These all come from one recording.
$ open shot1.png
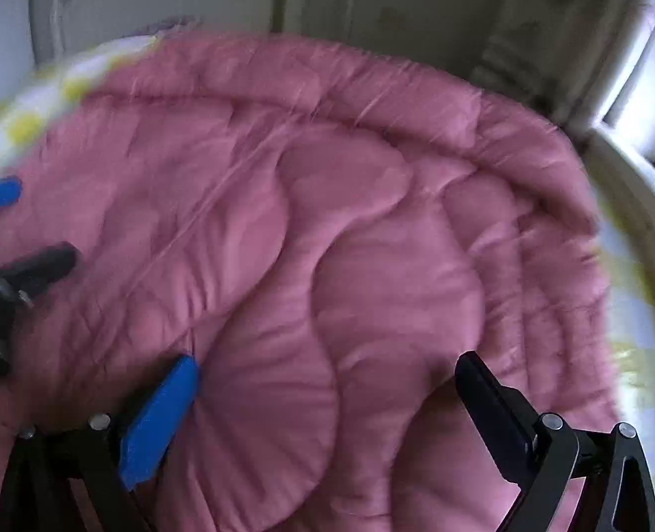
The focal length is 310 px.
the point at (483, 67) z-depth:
68.9cm
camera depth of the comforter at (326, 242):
13.7cm
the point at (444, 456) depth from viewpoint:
8.6cm
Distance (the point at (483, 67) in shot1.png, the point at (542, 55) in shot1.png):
22.5cm
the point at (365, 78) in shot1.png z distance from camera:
21.6cm
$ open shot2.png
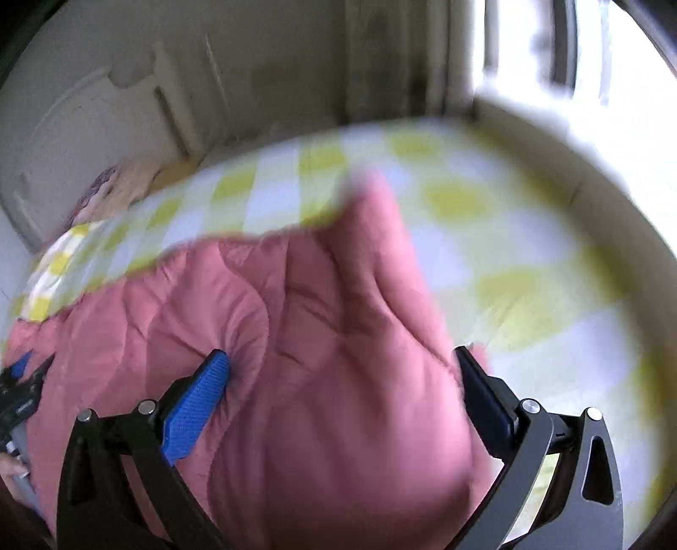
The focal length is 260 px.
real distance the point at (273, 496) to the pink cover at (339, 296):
9.2cm
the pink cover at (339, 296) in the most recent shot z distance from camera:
12.0cm
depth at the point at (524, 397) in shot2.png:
11.3cm
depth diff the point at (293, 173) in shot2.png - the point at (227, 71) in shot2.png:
-42.0cm
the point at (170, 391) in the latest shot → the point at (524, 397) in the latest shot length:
17.2cm
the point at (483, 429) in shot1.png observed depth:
8.0cm
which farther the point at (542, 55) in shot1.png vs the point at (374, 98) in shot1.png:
the point at (542, 55) in shot1.png
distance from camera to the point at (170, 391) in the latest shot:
7.2cm
